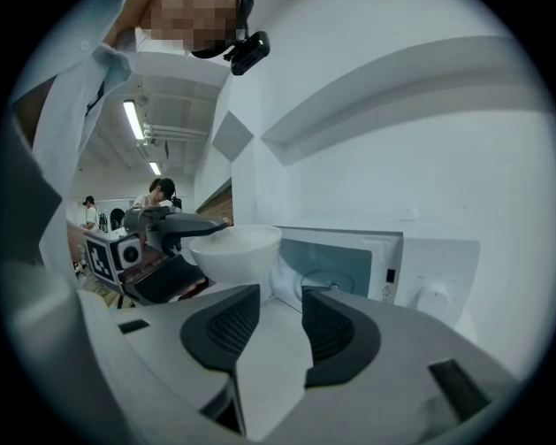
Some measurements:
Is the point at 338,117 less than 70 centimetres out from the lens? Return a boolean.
true

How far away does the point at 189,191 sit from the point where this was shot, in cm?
416.1 centimetres

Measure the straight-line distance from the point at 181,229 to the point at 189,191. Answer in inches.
202.8 inches

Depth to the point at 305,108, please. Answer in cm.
42.8 centimetres

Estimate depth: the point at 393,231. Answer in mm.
144 millimetres

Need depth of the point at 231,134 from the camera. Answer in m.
0.680 metres

